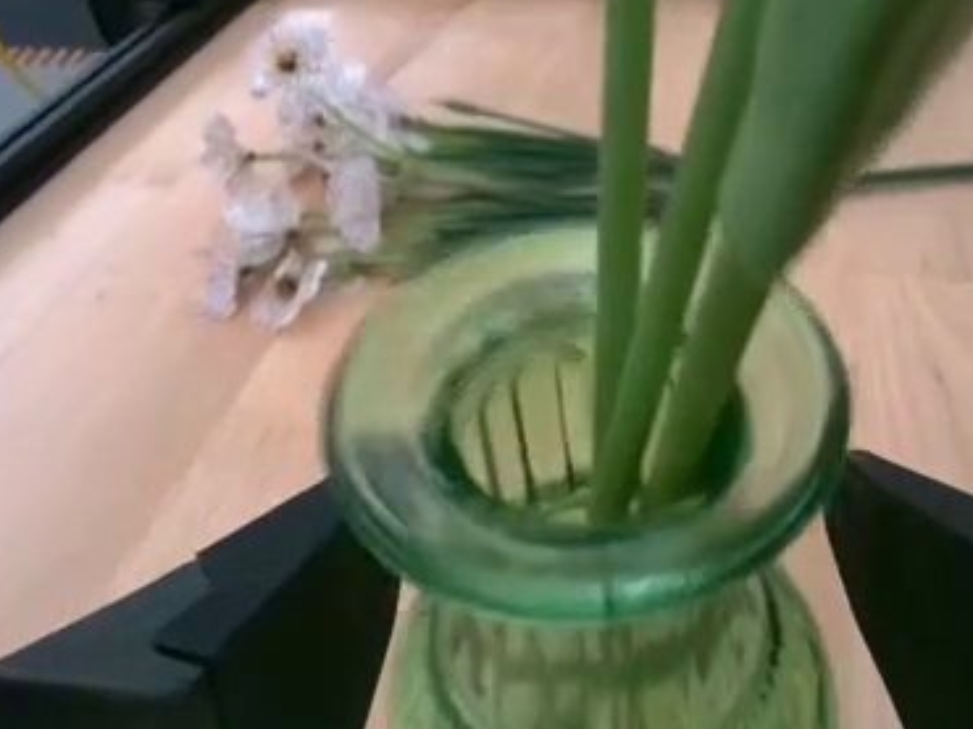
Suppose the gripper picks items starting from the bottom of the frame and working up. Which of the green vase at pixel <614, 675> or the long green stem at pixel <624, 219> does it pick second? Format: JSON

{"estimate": "the long green stem"}

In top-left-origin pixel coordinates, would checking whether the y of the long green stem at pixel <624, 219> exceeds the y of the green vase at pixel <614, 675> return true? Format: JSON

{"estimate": "no"}

